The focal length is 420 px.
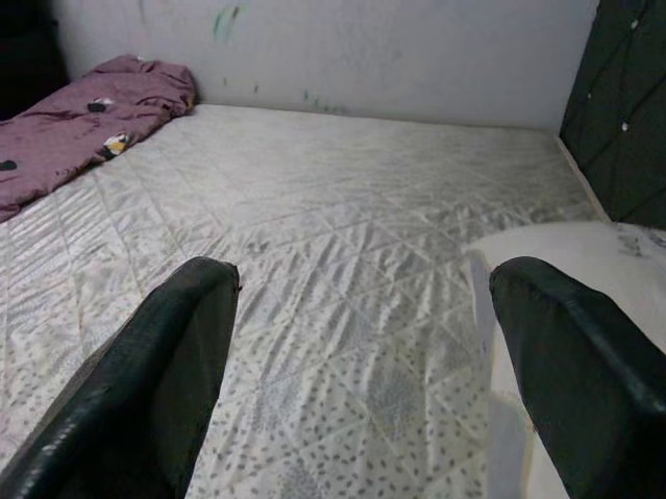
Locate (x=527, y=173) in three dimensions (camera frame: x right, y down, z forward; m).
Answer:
(0.497, -0.194, 1.082)

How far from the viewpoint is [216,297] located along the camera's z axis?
0.283 feet

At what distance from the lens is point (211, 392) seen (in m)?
0.086

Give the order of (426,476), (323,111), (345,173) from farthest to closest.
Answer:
1. (323,111)
2. (345,173)
3. (426,476)

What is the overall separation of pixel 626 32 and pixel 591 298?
1156mm

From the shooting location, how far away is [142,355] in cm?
6.2

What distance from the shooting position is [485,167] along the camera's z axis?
1111 mm

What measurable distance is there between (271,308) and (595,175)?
82.0cm

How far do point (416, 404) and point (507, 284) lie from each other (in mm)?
486

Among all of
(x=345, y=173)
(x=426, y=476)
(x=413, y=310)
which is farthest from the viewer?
(x=345, y=173)

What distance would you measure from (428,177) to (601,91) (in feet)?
1.503

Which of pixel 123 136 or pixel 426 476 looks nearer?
pixel 426 476

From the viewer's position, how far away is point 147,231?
2.819 ft

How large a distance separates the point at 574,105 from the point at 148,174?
1168mm

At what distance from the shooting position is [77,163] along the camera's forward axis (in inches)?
42.68

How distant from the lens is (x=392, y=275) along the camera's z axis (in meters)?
0.750

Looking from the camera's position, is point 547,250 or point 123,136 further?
point 123,136

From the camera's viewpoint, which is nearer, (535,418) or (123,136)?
(535,418)

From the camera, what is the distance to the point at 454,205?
94.9 centimetres

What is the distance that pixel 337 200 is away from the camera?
96.5 centimetres

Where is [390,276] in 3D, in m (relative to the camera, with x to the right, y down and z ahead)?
(0.101, 0.047, 0.748)

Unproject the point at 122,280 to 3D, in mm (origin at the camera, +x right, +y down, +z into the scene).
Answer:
(-362, 54, 733)

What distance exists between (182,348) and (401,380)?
1.768 ft
